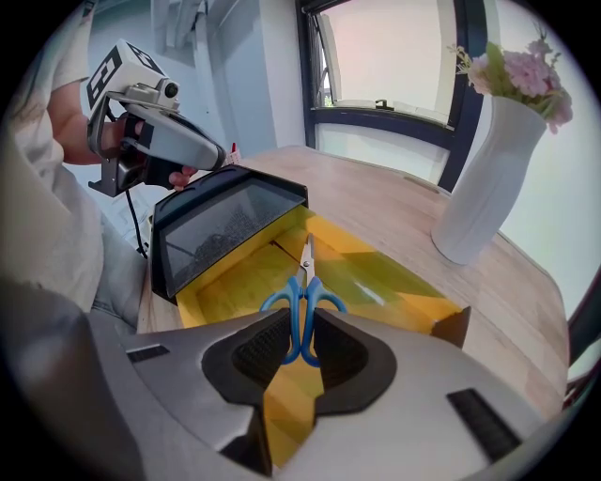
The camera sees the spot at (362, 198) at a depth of 30cm.
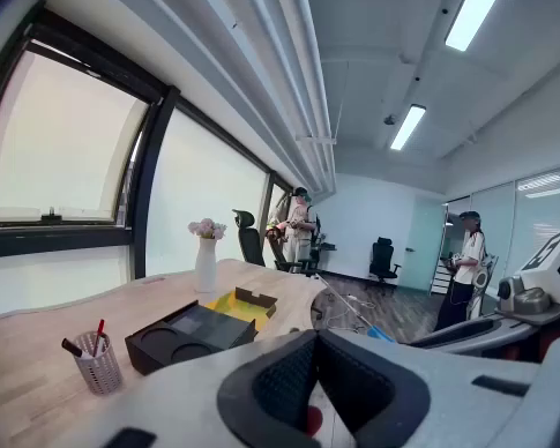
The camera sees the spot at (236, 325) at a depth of 43cm.
